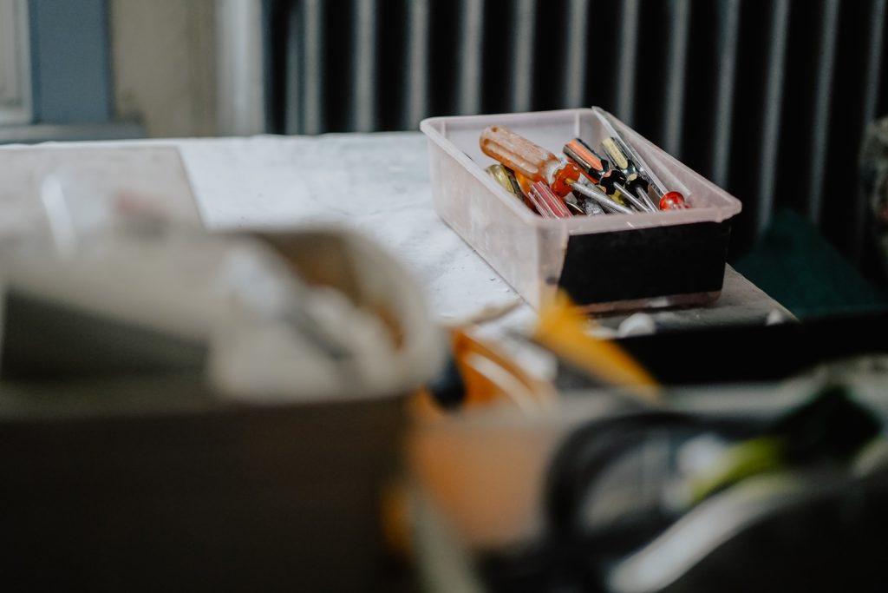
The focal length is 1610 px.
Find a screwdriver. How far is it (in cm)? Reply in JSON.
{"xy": [528, 158], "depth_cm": 151.4}
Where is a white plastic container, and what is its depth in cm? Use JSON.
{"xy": [583, 241], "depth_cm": 135.5}
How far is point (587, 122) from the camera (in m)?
1.639
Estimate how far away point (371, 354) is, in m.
0.951
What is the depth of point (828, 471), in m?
1.011
